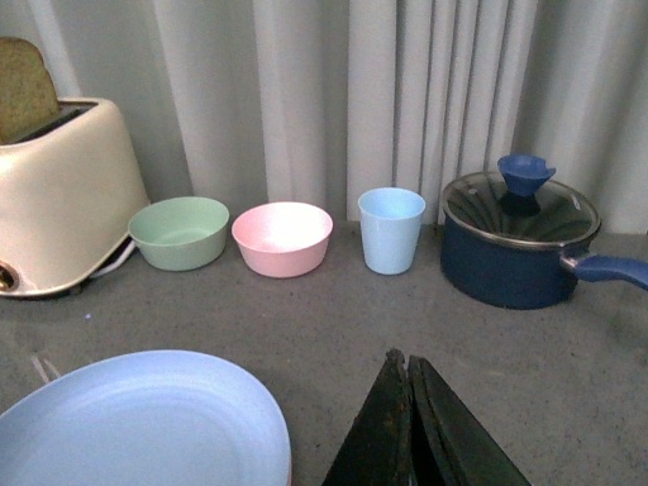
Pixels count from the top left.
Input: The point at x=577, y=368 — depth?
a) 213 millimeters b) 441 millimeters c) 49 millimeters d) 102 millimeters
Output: b
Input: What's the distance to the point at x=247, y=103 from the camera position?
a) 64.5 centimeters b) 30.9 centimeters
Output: a
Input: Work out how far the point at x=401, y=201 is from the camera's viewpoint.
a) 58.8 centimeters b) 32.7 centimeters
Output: a
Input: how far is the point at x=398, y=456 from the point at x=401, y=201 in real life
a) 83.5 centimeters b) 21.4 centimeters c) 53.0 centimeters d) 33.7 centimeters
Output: c
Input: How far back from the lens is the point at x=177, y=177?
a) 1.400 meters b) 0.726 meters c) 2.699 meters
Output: b
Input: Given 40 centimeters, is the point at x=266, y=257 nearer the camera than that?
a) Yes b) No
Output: b
